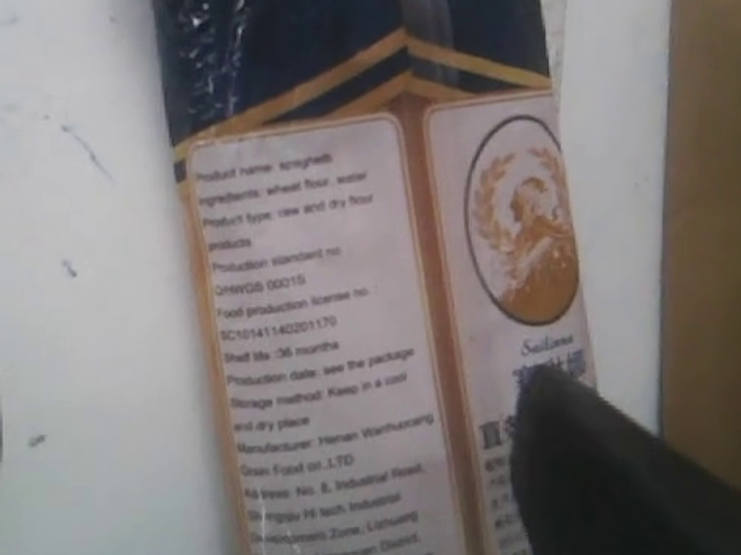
Relative to where the gripper currently aims, the packet seen at (369,172) lies 0.021 metres to the right and 0.028 metres up.
Compared with the jaws, the brown paper bag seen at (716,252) is off to the right.
